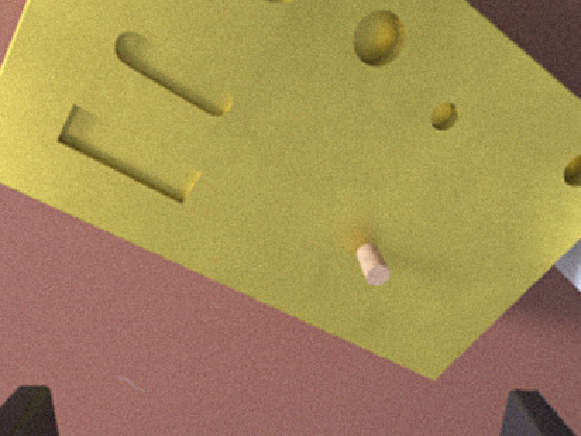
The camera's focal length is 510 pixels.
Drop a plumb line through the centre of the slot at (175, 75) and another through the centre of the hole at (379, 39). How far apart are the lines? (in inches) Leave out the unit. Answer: 2.4
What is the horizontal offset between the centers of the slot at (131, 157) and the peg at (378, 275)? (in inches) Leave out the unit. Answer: 3.5
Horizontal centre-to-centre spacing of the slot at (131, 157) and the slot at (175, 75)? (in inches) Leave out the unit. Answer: 1.2
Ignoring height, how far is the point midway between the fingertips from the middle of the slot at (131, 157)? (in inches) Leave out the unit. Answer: 1.7
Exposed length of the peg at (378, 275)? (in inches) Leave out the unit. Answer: 0.6
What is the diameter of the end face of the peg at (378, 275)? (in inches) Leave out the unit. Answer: 0.3
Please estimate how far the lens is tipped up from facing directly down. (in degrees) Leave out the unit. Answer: 29
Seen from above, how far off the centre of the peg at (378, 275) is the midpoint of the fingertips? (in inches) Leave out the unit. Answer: 1.8
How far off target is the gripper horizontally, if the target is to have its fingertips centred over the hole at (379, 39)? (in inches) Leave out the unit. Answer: 2.7
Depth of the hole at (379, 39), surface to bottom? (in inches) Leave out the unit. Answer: 0.4
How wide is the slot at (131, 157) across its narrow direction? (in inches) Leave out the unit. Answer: 0.5
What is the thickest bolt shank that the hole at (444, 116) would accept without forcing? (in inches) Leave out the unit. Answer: 0.4
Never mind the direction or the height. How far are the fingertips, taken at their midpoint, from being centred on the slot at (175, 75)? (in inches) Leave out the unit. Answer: 2.0
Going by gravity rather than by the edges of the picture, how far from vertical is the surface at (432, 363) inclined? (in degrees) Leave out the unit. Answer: 90
